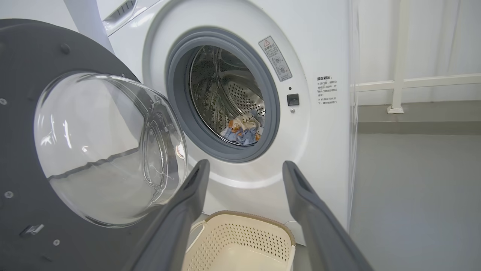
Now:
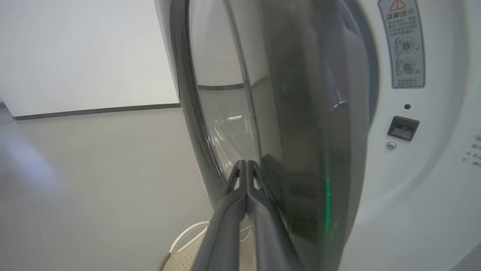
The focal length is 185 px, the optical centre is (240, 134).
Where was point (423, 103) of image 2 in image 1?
[295, 84]
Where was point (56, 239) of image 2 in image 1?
out of view
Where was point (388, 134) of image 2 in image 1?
[288, 105]
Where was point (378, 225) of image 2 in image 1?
[306, 158]
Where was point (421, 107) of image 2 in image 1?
[295, 86]
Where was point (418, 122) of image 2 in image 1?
[297, 94]
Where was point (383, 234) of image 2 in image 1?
[310, 162]
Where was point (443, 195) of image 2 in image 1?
[321, 124]
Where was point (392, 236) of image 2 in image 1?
[314, 161]
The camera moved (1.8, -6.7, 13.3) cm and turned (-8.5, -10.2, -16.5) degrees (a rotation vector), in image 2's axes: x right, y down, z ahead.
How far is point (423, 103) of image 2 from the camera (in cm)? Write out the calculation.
Same point in image 1: (295, 84)
Lens distortion: too large to triangulate
Estimated depth ≈ 15.5 cm
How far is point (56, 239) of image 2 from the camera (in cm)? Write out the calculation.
Same point in image 1: out of view, so can't triangulate
Estimated depth ≈ 56.1 cm
